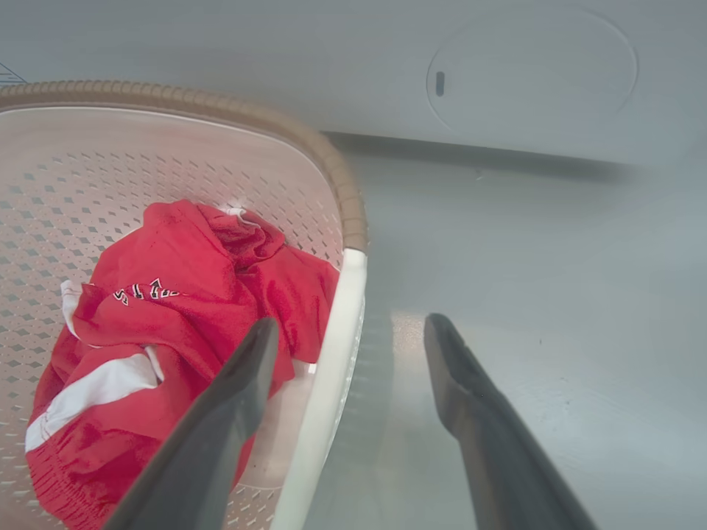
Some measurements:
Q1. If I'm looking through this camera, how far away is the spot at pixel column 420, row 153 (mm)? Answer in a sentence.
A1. The spot at pixel column 420, row 153 appears at a camera distance of 268 mm.

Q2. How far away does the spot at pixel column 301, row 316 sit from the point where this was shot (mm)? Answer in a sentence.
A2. Looking through the camera, the spot at pixel column 301, row 316 is about 221 mm away.

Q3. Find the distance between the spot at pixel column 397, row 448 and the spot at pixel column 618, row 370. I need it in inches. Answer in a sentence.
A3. From the spot at pixel column 397, row 448 to the spot at pixel column 618, row 370 it is 5.4 in.

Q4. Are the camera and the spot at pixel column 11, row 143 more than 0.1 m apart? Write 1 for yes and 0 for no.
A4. 1

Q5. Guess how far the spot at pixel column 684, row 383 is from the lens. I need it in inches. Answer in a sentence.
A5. The depth of the spot at pixel column 684, row 383 is 7.8 in.

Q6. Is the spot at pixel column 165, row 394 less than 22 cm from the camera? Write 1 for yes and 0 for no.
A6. 1

